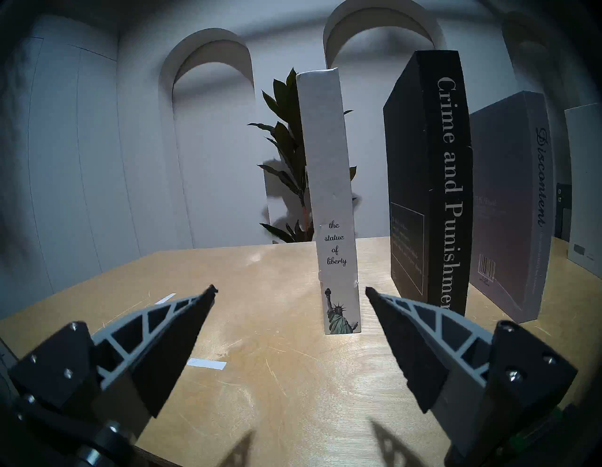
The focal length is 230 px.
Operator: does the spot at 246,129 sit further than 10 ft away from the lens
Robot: no
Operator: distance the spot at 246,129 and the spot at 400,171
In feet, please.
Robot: 5.5 ft
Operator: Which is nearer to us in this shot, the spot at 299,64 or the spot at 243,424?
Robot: the spot at 243,424
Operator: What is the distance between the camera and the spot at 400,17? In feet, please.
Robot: 4.4 ft
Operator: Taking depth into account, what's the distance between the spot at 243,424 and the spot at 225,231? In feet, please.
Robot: 6.0 ft
